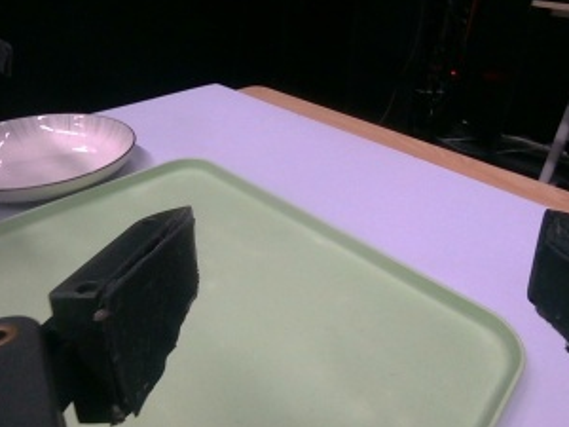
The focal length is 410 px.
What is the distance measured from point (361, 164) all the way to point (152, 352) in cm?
43.3

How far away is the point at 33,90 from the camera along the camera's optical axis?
0.908m

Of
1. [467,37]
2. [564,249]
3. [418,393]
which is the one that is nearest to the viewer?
[564,249]

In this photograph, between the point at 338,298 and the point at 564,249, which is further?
the point at 338,298

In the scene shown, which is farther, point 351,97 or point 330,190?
point 351,97

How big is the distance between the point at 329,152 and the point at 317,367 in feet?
1.021

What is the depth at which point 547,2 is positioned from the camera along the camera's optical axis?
999mm

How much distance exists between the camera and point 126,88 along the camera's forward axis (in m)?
1.085

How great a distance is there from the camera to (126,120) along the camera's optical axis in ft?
1.942

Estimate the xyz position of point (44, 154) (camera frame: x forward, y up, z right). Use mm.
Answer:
(501, 68, -276)

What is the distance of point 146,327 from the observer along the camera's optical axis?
8.0 centimetres

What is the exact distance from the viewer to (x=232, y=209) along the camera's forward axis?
1.321 ft

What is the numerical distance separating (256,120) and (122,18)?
0.641m

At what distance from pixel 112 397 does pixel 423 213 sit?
37.2 centimetres

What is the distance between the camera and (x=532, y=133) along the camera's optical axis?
1.766 m

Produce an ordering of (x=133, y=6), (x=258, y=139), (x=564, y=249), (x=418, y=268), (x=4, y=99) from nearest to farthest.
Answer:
(x=564, y=249) < (x=418, y=268) < (x=258, y=139) < (x=4, y=99) < (x=133, y=6)

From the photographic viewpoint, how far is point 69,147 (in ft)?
1.690

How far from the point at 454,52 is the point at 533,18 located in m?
0.675

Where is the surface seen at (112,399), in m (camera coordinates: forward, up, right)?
(0.073, -0.032, -0.029)

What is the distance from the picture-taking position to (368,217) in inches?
15.68

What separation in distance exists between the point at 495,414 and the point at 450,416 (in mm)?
25

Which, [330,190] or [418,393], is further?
[330,190]

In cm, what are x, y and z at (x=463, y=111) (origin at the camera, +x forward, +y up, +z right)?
(195.7, 50.7, 88.6)
